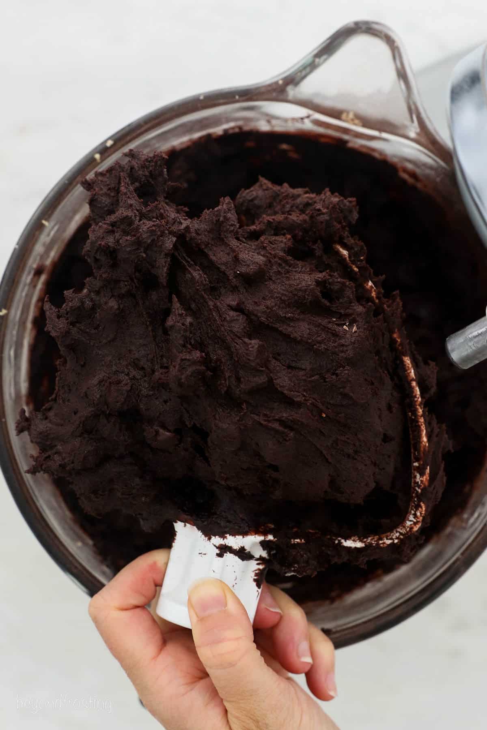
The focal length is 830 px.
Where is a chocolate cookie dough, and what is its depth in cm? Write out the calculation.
Location: (234, 371)
Endpoints: (85, 184), (415, 546)
Size in the image = √((415 − 85)² + (546 − 184)²) = 490 px
True size ≈ 19.0 cm
Depth = focal length × true size / size in the image = 830 × 19.0 / 490 = 32.2 cm
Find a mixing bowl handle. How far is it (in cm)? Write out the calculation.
Location: (360, 86)
Endpoints: (298, 61), (449, 150)
Size in the image = √((449 − 298)² + (150 − 61)²) = 175 px
True size ≈ 8.0 cm
Depth = focal length × true size / size in the image = 830 × 8.0 / 175 = 37.9 cm
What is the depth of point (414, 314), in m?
0.386
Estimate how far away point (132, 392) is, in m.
0.320
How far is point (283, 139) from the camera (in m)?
0.387
